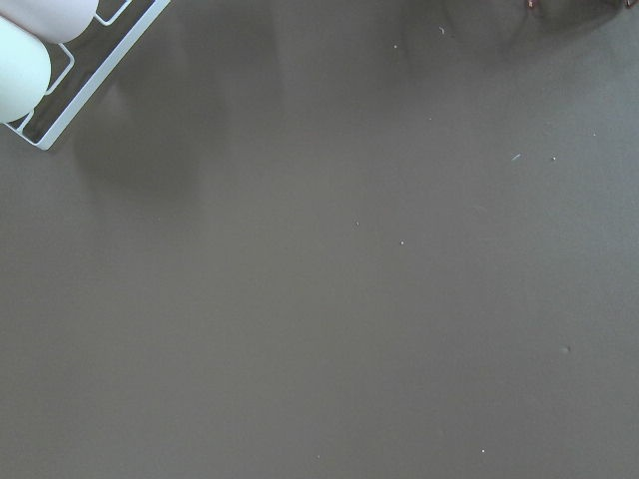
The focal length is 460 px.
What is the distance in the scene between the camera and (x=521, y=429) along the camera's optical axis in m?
0.375

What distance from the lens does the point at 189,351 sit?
1.298 ft

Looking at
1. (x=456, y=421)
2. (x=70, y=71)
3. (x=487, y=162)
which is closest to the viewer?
(x=456, y=421)

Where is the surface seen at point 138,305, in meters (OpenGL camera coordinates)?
(-0.158, -0.055, -0.403)

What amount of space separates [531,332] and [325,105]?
0.872ft

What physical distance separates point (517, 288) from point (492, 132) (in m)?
0.140

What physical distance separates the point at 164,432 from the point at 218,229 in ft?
0.579

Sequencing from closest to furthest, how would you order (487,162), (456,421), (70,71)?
(456,421) < (487,162) < (70,71)

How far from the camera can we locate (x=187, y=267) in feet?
1.334

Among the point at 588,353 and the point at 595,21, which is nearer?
the point at 588,353

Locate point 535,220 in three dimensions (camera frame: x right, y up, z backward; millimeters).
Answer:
(186, 19, -400)

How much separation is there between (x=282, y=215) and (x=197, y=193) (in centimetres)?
7.9

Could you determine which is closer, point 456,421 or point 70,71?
point 456,421

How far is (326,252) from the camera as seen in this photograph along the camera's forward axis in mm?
404

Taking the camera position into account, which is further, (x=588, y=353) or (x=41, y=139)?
(x=41, y=139)

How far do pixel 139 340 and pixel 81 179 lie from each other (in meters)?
0.157

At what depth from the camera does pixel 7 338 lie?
0.404 meters

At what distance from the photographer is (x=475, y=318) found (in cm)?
39.0

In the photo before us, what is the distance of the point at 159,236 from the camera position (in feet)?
1.352

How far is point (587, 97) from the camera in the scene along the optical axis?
41.5cm

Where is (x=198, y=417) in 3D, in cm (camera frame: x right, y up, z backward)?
(-10.1, -14.6, -38.7)

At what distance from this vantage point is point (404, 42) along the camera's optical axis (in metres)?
0.429

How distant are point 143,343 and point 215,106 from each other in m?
0.222
